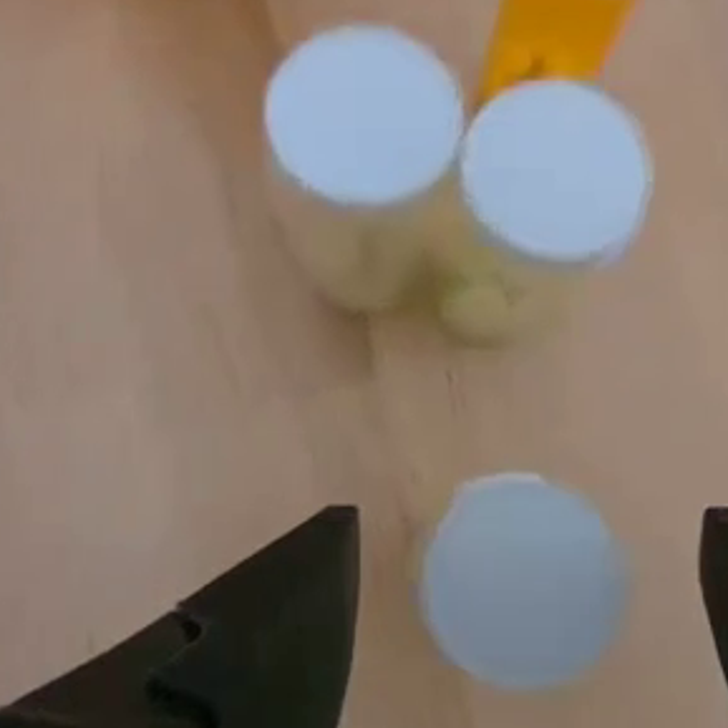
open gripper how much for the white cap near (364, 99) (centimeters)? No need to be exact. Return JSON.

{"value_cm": 3}

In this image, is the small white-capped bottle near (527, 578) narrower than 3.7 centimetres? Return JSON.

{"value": true}

